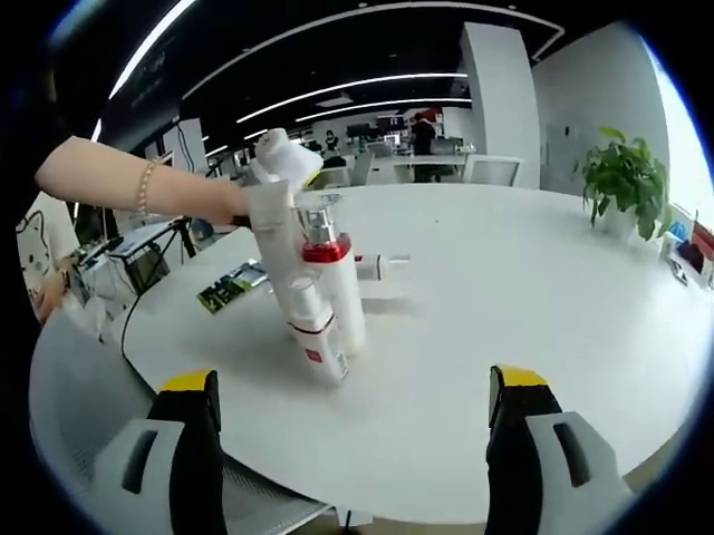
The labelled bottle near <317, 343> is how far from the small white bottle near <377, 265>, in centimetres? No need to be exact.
Roughly 15 cm.
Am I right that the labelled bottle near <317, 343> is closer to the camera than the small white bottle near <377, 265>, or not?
Yes.
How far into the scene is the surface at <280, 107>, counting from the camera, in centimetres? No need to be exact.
Roughly 443 cm.
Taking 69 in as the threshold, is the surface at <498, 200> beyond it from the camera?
No.
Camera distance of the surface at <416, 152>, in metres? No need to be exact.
Roughly 3.61 m.
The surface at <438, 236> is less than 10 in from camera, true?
No.
